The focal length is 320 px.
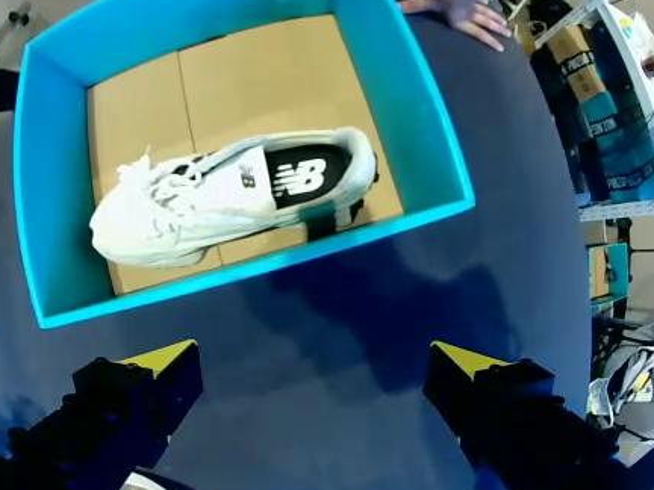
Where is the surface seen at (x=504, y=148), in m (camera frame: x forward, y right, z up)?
(0.381, 0.250, 0.131)

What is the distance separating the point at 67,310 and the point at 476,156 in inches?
19.74

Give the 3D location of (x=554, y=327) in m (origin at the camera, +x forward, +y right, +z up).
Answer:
(0.395, 0.357, -0.133)

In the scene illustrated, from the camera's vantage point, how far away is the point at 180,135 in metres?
0.325

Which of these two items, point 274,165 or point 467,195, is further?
point 274,165

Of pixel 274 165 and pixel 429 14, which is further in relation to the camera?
pixel 429 14

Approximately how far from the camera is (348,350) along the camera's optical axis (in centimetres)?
35.4

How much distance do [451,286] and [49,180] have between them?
1.542 feet

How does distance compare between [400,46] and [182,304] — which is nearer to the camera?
[400,46]

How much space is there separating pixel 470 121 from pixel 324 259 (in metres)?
0.266

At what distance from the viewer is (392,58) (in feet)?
0.833

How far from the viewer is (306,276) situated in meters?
0.348

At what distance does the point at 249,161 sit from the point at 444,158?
0.155 m

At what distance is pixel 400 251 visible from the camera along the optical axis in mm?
361

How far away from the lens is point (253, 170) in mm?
236

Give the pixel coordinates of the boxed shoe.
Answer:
(188, 207)

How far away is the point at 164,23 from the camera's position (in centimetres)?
26.0

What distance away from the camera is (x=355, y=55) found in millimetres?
332
